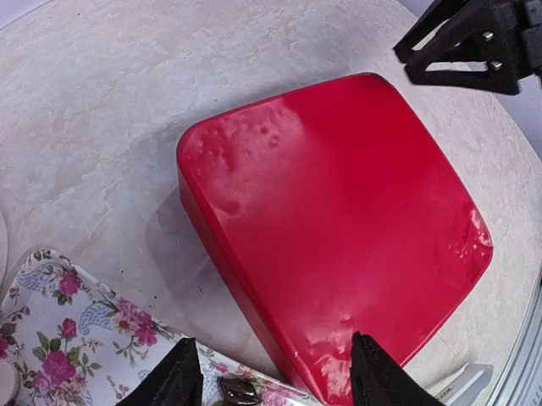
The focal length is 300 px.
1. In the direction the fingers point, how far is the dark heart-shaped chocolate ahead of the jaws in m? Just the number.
0.03
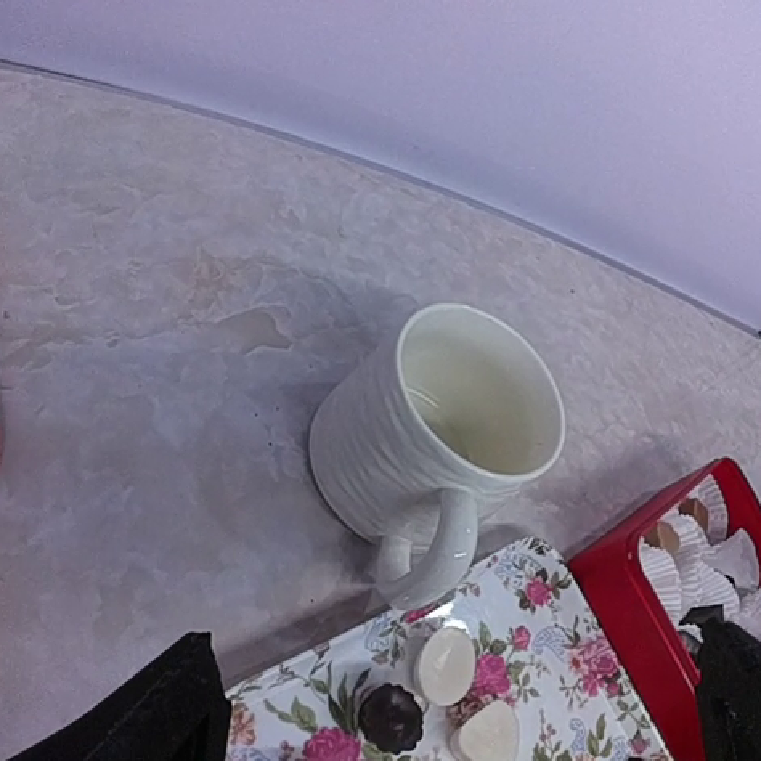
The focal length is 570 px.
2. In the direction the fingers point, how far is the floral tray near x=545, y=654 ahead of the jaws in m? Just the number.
0.13
